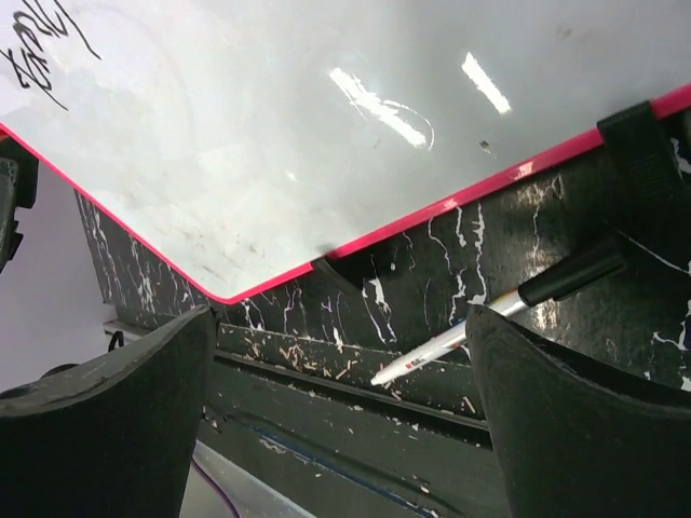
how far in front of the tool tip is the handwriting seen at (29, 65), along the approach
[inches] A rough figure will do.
Around 6in forward.
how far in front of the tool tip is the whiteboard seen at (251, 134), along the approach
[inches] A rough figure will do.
Around 3in forward.
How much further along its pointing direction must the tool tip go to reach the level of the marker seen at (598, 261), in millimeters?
19mm from the fingertips.
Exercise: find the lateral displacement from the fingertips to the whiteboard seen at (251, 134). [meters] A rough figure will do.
Best guess: 0.04m left.
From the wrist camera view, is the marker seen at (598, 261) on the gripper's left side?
Nope.
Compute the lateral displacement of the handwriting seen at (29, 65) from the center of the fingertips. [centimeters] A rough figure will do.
17cm left or so.
